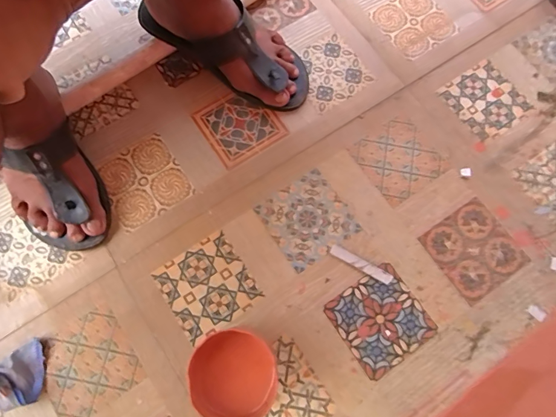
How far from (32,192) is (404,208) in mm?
497

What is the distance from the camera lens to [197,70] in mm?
584

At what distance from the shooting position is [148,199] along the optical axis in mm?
527

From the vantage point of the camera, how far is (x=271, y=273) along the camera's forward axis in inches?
19.84

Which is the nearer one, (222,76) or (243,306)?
(243,306)

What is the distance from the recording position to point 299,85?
566 millimetres

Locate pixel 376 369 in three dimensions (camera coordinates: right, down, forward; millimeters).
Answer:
(123, 201, 471)

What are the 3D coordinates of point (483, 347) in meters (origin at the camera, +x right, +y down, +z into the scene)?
(0.262, 0.177, 0.480)

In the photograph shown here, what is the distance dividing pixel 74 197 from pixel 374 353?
431 millimetres

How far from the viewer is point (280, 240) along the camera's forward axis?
516 mm

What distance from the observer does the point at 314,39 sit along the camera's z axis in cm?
60.3

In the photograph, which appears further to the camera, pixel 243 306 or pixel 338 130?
pixel 338 130

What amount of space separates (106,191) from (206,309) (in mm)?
217

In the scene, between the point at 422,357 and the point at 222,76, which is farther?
the point at 222,76

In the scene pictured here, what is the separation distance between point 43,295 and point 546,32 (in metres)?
0.852

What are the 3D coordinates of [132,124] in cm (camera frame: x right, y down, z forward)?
(-21.7, -12.5, 55.9)

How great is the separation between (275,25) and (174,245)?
0.387 m

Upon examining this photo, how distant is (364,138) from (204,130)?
237 millimetres

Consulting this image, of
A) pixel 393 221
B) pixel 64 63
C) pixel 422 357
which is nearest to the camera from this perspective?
pixel 422 357

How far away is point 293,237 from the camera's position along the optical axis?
516 millimetres

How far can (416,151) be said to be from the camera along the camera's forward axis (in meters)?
0.553

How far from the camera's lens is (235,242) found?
1.677 ft

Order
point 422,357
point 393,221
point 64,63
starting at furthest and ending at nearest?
point 64,63, point 393,221, point 422,357
